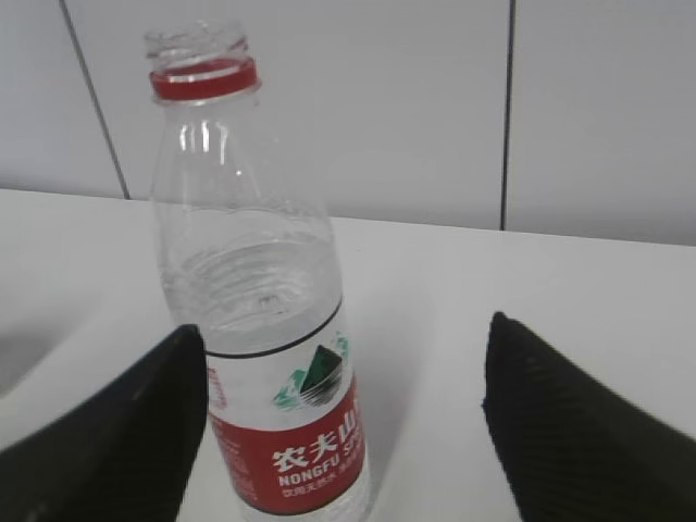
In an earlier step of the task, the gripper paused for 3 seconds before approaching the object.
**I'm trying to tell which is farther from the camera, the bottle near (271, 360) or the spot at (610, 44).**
The spot at (610, 44)

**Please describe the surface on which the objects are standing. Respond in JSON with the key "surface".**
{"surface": "a plain, white, flat surface"}

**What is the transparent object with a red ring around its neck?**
It is a clear plastic water bottle.

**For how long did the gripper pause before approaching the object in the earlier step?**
3 seconds

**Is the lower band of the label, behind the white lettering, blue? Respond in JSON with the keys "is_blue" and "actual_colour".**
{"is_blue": false, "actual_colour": "red"}

